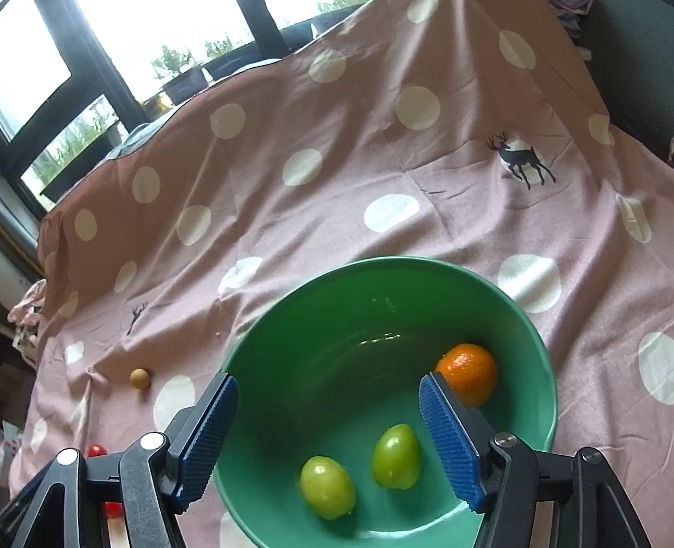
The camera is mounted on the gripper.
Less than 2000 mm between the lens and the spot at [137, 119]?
Yes
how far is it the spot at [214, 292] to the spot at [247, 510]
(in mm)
About 290 mm apart.
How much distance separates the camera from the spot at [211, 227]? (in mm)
I'd say 472 mm.
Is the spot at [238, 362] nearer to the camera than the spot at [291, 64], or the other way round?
The spot at [238, 362] sits closer.
